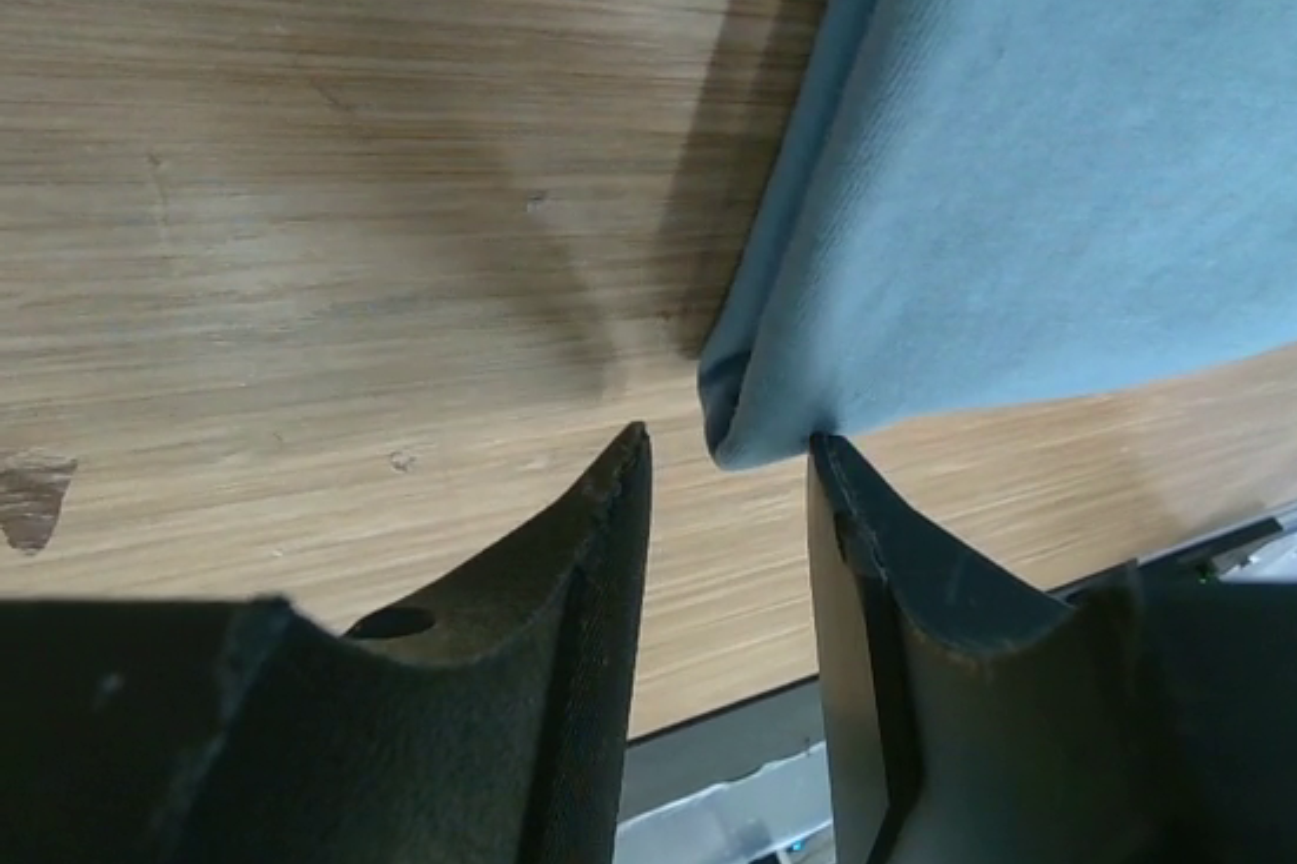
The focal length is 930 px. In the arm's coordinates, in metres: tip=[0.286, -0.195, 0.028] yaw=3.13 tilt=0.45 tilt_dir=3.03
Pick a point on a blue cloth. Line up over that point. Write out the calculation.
Blue cloth: at (1154, 109)
Going straight down, the gripper lands at: (711, 398)
Offset right in the picture ≈ 0.077 m
Offset up in the picture ≈ 0.036 m
Picture right, in the arm's axes = (cos(yaw), sin(yaw)) = (cos(3.13), sin(3.13)) = (-1.000, 0.012)
Picture up, in the arm's axes = (-sin(yaw), cos(yaw)) = (-0.012, -1.000)
Move = offset right * picture right + offset up * picture up = 0.077 * (-1.000, 0.012) + 0.036 * (-0.012, -1.000) = (-0.077, -0.035) m
New position = tip + move = (0.286, -0.195) + (-0.077, -0.035) = (0.209, -0.230) m
Distance to move = sqrt((-0.077)^2 + (-0.035)^2) = 0.085 m
Lined up before moving (within 0.02 m)? 0.085 >= 0.02, so no
